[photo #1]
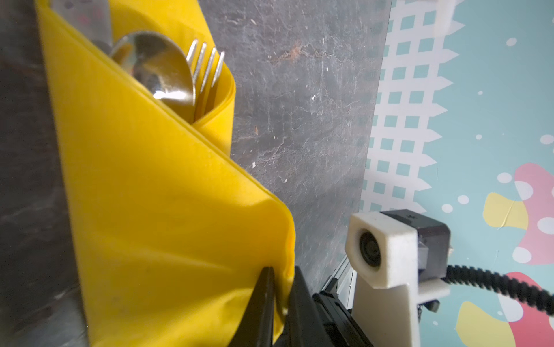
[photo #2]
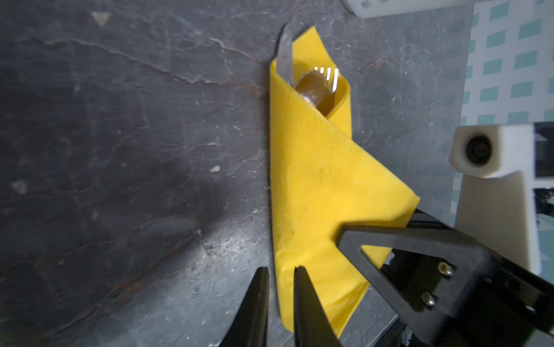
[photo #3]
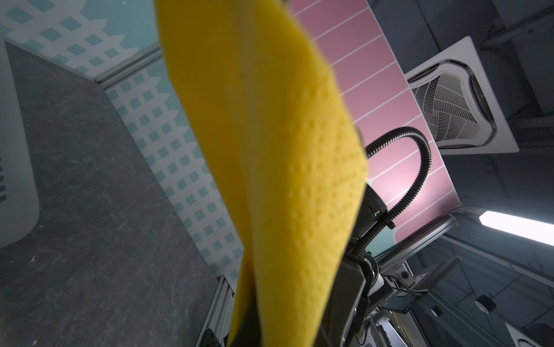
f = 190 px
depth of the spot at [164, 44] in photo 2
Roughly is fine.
Roughly 9 centimeters from the viewpoint.
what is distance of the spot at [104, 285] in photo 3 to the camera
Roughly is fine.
Estimated at 32 centimeters.
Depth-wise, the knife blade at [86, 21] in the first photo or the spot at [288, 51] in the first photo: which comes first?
The nearer one is the knife blade at [86, 21] in the first photo.
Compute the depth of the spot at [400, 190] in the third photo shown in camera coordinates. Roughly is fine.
Looks like 74 centimeters.
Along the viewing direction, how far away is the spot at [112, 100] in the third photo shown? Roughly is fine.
Maybe 66 centimeters.
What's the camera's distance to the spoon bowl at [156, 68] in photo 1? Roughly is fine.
Its depth is about 8 centimeters.
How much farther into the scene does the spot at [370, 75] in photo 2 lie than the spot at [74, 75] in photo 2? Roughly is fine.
I'd say 13 centimeters.
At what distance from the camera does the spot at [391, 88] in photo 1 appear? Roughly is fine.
About 54 centimeters from the camera.
